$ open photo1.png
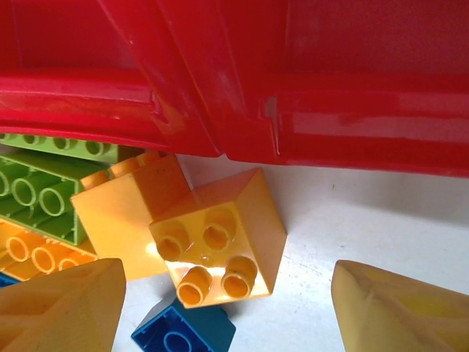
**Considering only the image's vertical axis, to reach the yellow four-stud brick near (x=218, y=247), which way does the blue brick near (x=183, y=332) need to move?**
up

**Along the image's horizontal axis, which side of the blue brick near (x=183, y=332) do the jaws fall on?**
right

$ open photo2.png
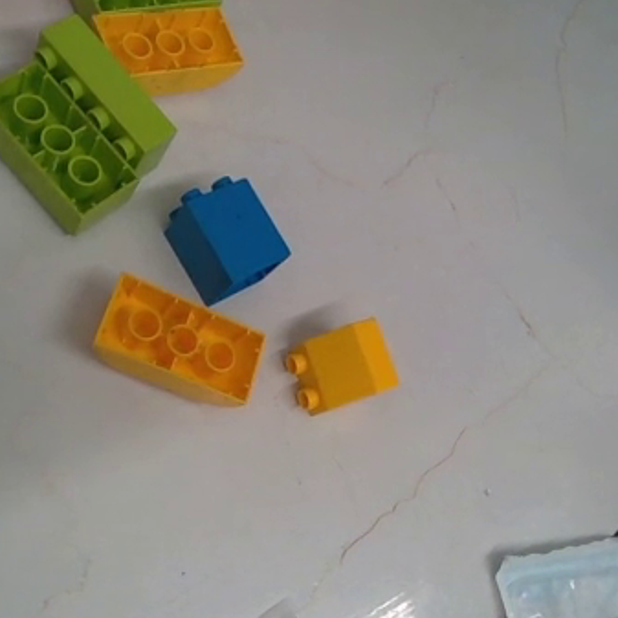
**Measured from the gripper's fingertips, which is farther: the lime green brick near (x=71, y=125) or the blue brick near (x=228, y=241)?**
lime green brick

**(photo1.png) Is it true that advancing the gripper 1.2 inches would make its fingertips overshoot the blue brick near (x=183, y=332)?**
yes

